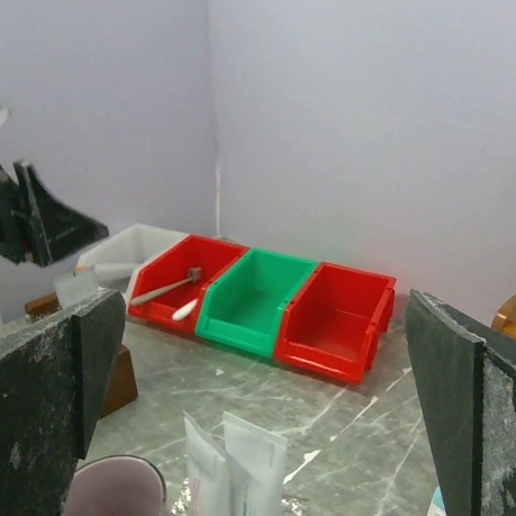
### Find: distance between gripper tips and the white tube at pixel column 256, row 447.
8.1 inches.

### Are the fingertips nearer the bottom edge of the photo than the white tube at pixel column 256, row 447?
No.

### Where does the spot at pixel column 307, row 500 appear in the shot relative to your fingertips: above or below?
Below.

